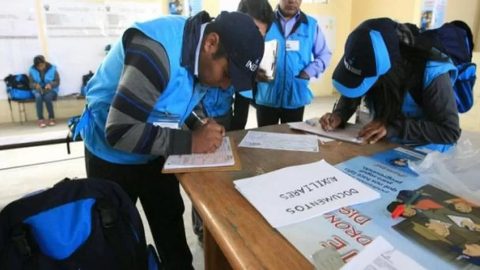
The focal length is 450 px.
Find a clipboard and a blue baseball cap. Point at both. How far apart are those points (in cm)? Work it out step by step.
Clipboard: pixel (211, 169), depth ~ 117.0 cm
Blue baseball cap: pixel (367, 57), depth ~ 122.1 cm
Offset in the image plane ~ 52.1 cm
Depth offset = 122.1 - 117.0 = 5.1 cm
Straight-line distance = sqrt(offset in the image plane**2 + depth offset**2) = sqrt(52.1**2 + 5.1**2) = 52.3 cm
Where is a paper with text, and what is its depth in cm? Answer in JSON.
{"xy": [302, 192], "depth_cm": 103.3}
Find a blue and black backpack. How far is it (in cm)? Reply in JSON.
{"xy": [458, 54], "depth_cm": 134.5}
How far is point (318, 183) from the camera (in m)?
1.074
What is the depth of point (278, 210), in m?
0.967
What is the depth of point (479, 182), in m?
1.055
